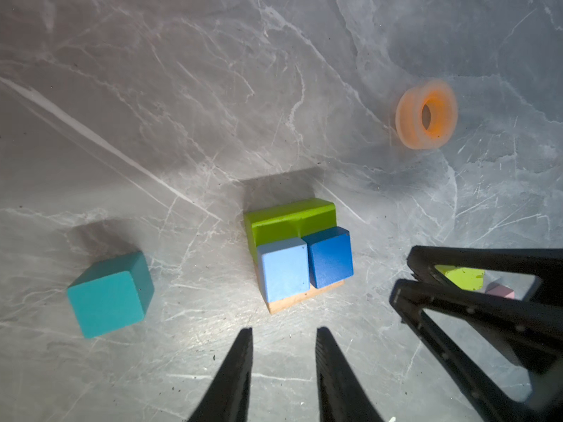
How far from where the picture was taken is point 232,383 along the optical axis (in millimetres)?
67

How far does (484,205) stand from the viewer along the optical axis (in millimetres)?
261

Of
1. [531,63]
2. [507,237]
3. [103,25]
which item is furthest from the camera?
[507,237]

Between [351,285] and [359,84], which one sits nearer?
[359,84]

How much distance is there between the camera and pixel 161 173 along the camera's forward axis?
15.4 centimetres

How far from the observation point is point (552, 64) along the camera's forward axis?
260mm

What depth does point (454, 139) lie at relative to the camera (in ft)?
0.757

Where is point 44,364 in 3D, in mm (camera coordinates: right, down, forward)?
(-149, 90, 152)

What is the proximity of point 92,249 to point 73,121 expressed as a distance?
71 millimetres

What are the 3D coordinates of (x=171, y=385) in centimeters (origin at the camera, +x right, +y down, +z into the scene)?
(-8.2, 12.3, 18.1)

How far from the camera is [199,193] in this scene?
0.538 feet

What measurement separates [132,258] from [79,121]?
0.262ft

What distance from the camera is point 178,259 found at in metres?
0.167

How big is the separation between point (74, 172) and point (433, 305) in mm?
204

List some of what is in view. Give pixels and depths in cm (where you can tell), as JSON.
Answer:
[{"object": "lime green brick", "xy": [288, 219], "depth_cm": 15.5}, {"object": "light blue cube", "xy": [283, 268], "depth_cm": 14.3}, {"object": "dark blue cube", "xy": [330, 256], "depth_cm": 15.3}, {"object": "orange tape ring", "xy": [427, 115]}]

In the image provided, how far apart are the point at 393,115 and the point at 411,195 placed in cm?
7.2

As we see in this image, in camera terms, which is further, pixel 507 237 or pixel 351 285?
pixel 507 237

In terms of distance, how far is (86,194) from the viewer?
0.144 m
